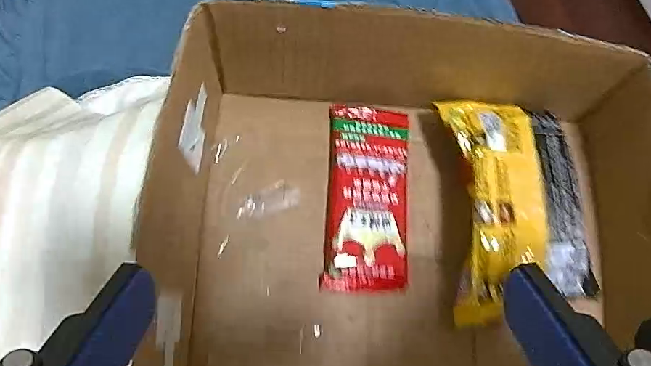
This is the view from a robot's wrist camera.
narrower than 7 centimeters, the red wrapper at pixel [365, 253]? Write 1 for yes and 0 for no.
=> 1
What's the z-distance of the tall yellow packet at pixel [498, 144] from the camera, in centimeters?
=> The tall yellow packet at pixel [498, 144] sits about 29.2 centimeters away.
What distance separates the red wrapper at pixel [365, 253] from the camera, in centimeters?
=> Around 28.9 centimeters.
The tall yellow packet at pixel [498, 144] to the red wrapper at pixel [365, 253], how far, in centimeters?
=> Estimated: 11.7 centimeters.
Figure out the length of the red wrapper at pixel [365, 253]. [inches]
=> 5.2 inches end to end.
